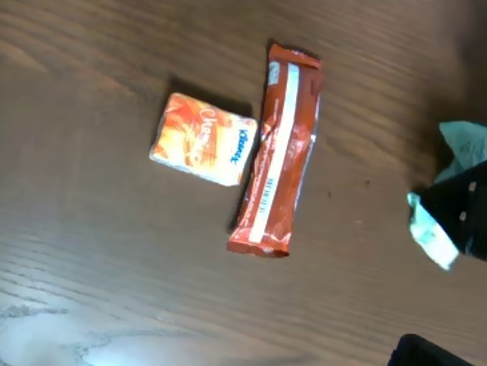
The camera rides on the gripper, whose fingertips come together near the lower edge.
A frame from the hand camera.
Operator: How far ahead, along the approach direction, is the mint-green packet at pixel (464, 144) from the gripper fingers?
1. 0.292 metres 2. 0.586 metres
Robot: 1. 0.292 metres
Operator: Is the orange packet at pixel (204, 138) less than 0.6 metres from the gripper's fingertips?
1. Yes 2. No
Robot: 1. Yes
Operator: Which side of the fingers is the bar at pixel (279, 152) on, and how far over?
1. 0.079 metres right 2. 0.079 metres left
Robot: 1. 0.079 metres right
Operator: Distance from the jaw tips to the bar at pixel (279, 152) along the approach axis?
1. 0.258 metres 2. 0.439 metres
Robot: 1. 0.258 metres
Operator: By how much, and which way, is the mint-green packet at pixel (464, 144) off to the side of the gripper?
1. 0.249 metres left 2. 0.249 metres right
Robot: 2. 0.249 metres right
